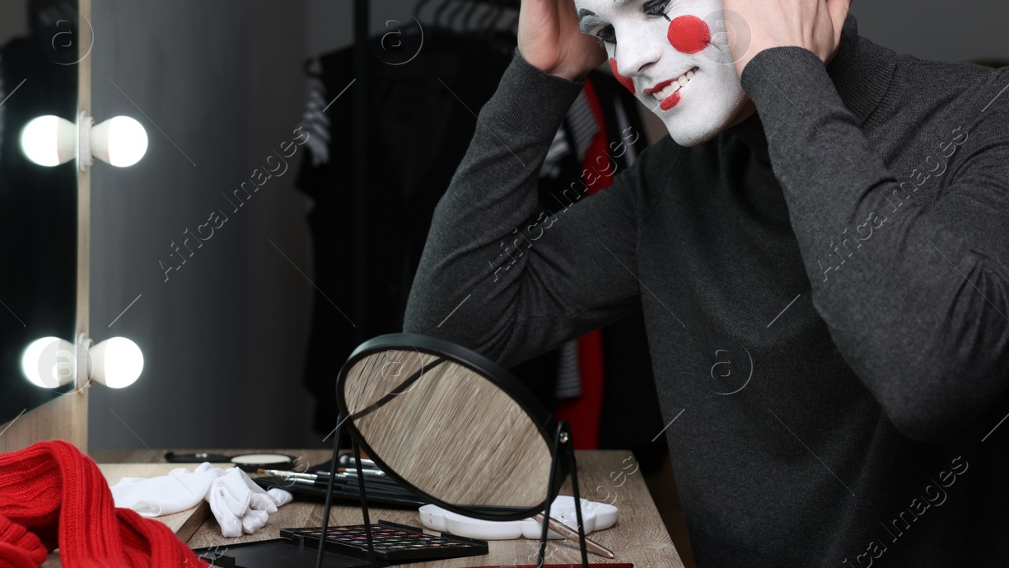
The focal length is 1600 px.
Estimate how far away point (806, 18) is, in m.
1.097
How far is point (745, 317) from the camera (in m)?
1.252
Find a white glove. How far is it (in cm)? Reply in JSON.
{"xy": [199, 487], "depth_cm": 121.2}
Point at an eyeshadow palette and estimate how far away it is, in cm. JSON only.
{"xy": [389, 541], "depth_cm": 112.2}
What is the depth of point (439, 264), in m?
1.303
